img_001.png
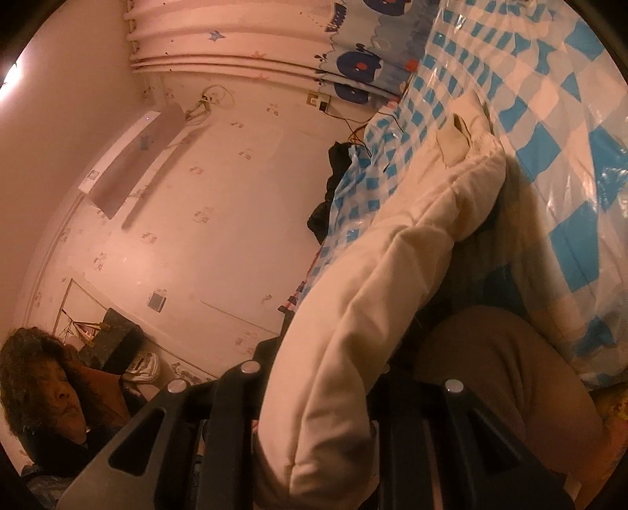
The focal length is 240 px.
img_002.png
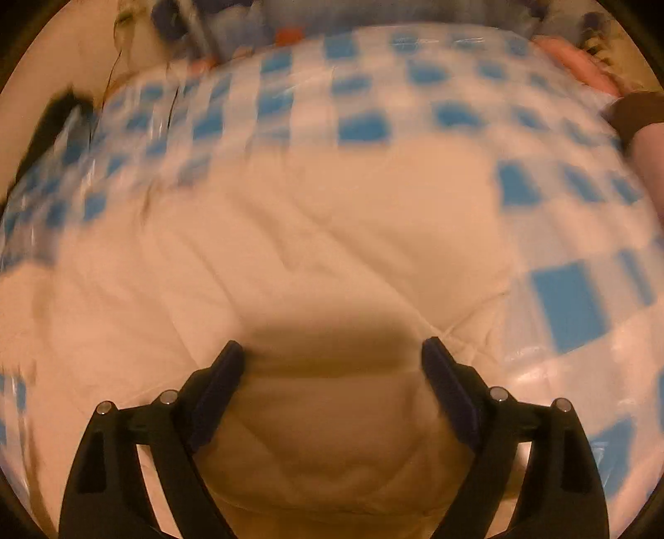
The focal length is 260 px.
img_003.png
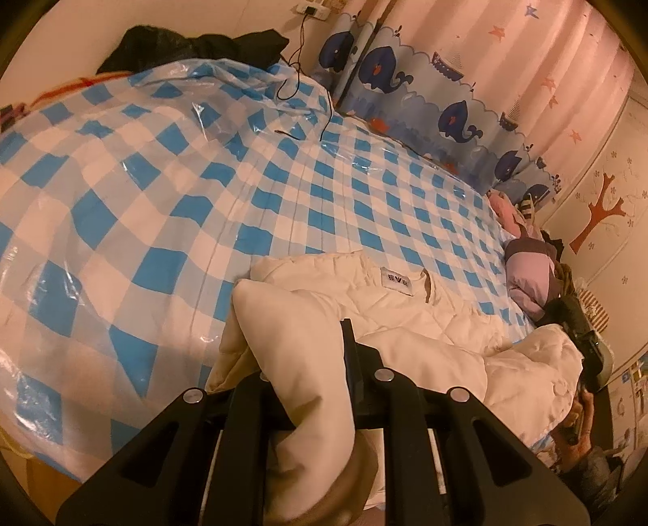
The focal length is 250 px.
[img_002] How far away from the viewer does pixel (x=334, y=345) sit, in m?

Maybe 0.13 metres.

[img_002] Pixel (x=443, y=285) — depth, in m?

0.14 metres.

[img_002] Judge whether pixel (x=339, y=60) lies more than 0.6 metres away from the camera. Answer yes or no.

no

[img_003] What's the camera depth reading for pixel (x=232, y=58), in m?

Its depth is about 0.43 metres.

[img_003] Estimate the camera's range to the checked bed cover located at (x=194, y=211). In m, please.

0.32 metres.

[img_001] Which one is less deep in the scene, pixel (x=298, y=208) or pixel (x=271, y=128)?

Pixel (x=298, y=208), I think.

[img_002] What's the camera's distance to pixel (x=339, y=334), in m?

I'd estimate 0.13 metres.

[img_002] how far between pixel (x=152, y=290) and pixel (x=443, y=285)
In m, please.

Roughly 0.20 metres in a straight line.

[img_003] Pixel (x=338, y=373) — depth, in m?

About 0.08 metres from the camera.

